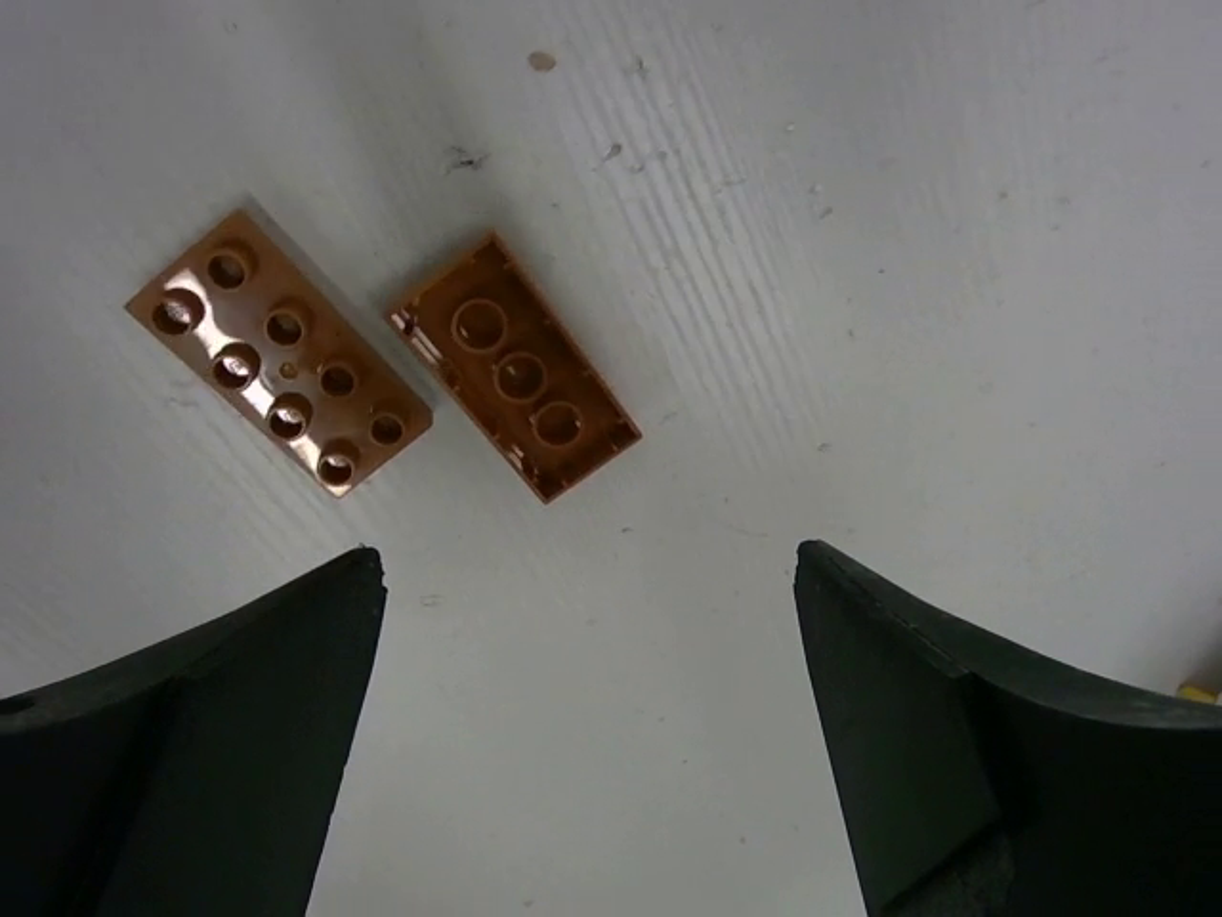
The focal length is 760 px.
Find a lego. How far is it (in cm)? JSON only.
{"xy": [235, 310], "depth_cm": 16.3}
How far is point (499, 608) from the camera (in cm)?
22.5
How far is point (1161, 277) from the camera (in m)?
0.223
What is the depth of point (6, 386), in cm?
16.8
